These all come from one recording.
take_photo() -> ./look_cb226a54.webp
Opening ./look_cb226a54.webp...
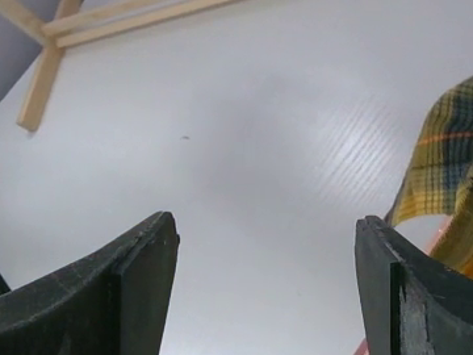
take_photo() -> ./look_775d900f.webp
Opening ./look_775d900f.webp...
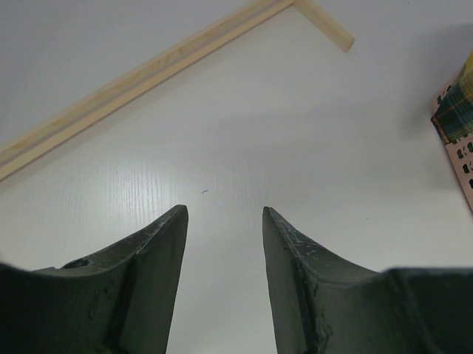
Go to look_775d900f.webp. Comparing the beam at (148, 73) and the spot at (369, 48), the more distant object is the spot at (369, 48).
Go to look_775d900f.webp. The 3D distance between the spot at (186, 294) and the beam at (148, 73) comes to 0.303 metres.
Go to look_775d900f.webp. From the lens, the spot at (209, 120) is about 0.420 metres away.
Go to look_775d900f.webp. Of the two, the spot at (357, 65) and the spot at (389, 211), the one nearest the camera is the spot at (389, 211).
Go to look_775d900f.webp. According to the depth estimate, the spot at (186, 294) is 0.343 metres from the camera.
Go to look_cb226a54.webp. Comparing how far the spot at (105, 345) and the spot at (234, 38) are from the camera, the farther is the spot at (234, 38).
